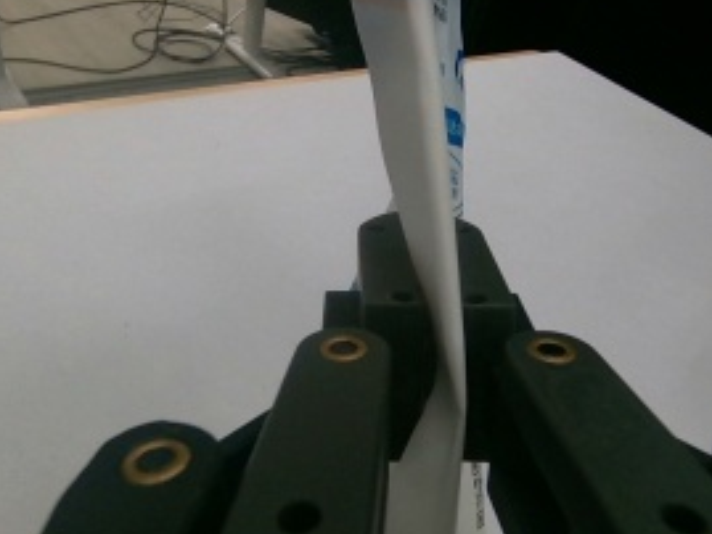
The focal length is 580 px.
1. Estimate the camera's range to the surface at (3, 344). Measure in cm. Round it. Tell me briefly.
I'd estimate 20 centimeters.
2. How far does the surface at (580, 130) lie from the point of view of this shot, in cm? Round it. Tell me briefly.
45 centimeters.
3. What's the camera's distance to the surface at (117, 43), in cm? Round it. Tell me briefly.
Around 191 centimeters.
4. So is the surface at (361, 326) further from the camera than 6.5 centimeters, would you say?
yep
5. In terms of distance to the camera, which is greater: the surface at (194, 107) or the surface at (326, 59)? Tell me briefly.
The surface at (326, 59) is the farther one.
